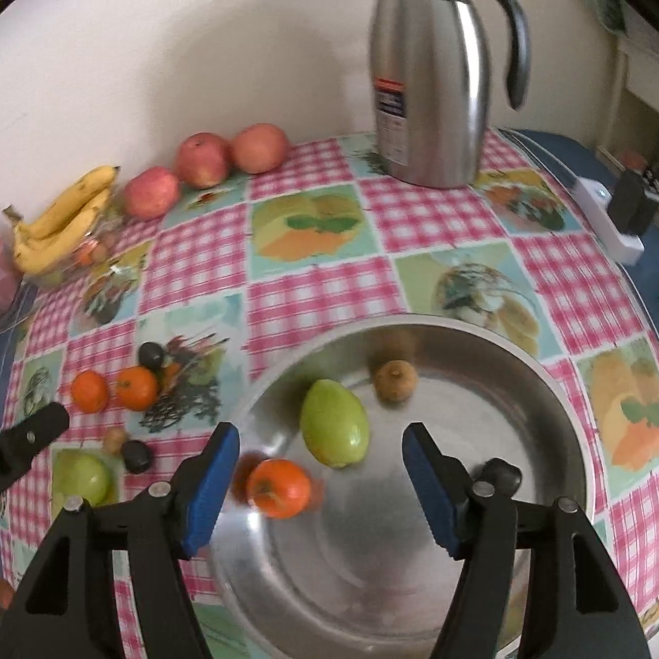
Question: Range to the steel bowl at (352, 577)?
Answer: 6.0 in

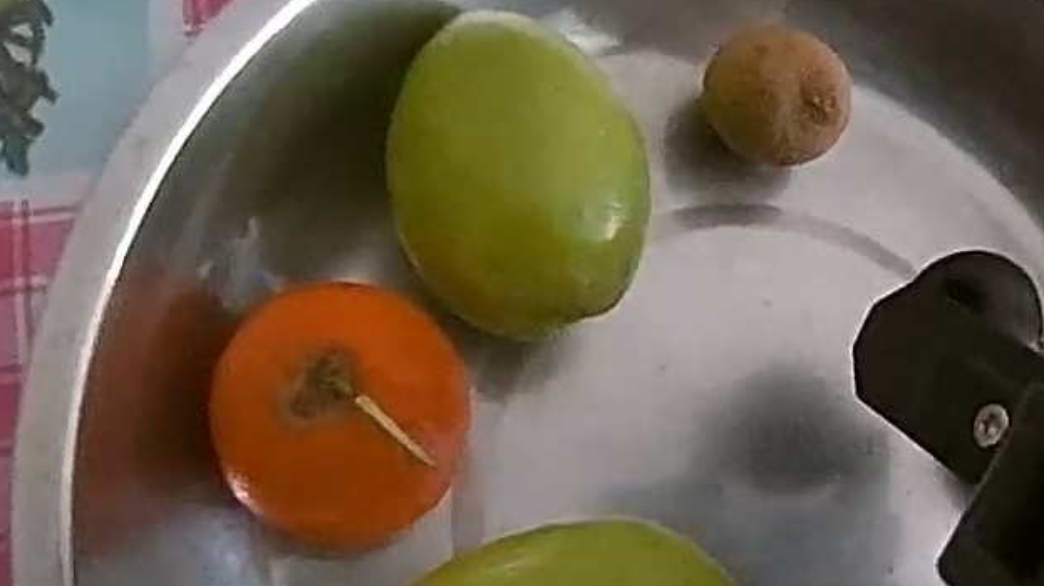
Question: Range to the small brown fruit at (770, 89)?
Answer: 6.7 in

